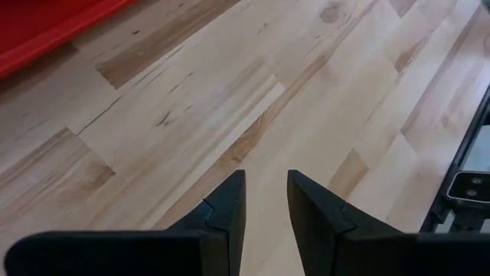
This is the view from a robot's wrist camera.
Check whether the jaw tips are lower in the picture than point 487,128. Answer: yes
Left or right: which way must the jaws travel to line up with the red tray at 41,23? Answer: left
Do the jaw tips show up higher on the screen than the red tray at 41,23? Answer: no
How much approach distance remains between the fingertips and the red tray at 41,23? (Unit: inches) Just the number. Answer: 3
